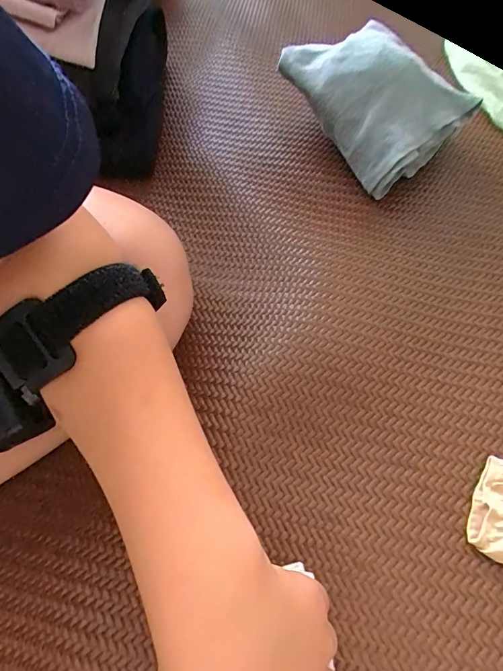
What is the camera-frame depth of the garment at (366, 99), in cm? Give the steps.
Opposite edges: (284, 47), (388, 191)
Real size across the line of sight ≈ 17.9 cm
Size in the image = sqrt((388 - 284)^2 + (191 - 47)^2) = 178 px
Focal length ≈ 390 px
Distance from the camera = focal length * real size / size in the image = 390 * 17.9 / 178 = 39.2 cm
